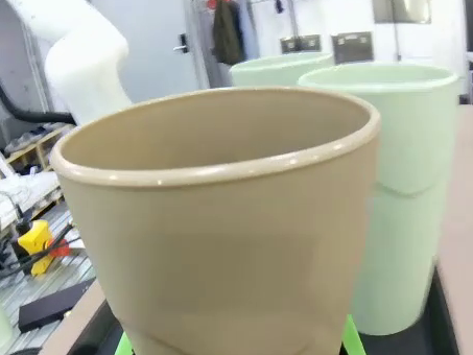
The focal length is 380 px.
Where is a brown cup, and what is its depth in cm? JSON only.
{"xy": [221, 266], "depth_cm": 6.8}
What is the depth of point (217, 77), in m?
3.869
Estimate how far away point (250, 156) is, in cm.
13.0
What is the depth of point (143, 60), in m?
3.846
